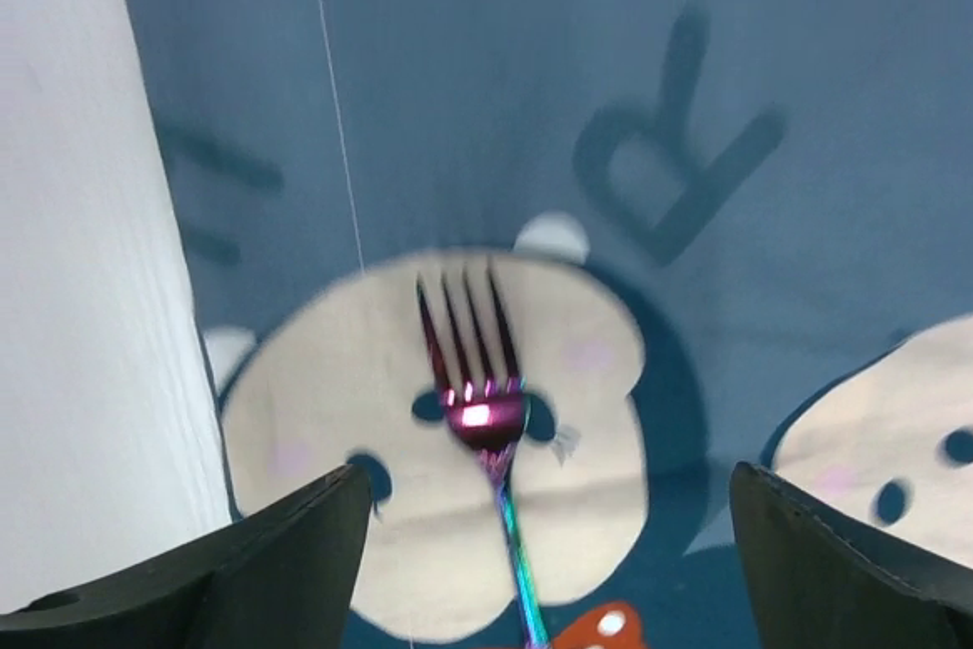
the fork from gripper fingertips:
6.2 centimetres
